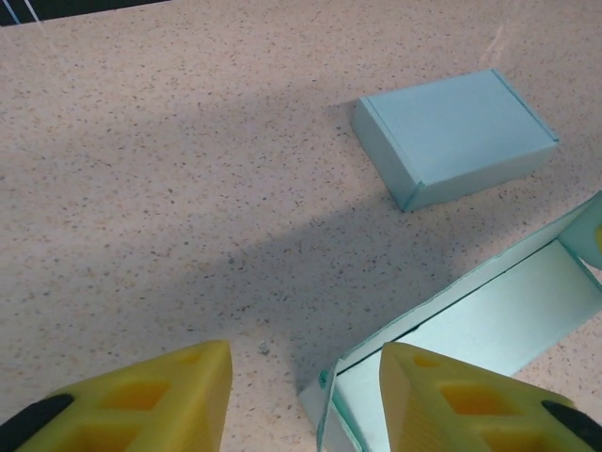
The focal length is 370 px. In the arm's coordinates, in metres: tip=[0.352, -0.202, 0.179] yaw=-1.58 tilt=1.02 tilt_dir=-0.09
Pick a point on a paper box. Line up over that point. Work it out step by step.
Paper box: at (489, 315)
Going straight down, the gripper lands at: (274, 410)
Gap right in the picture ≈ 0.096 m
Gap up in the picture ≈ 0.034 m
Picture right, in the arm's axes = (cos(yaw), sin(yaw)) = (cos(-1.58), sin(-1.58)) = (-0.009, -1.000)
Picture up, in the arm's axes = (-sin(yaw), cos(yaw)) = (1.000, -0.009)
Move = gap right × picture right + gap up × picture up = 0.096 × (-0.009, -1.000) + 0.034 × (1.000, -0.009) = (0.033, -0.096) m
Goal = tip + move = (0.352, -0.202) + (0.033, -0.096) = (0.385, -0.298) m
Length of the move = √(0.033² + (-0.096)²) = 0.102 m
Lined up before moving (within 0.02 m)? 0.102 ≥ 0.02, so no
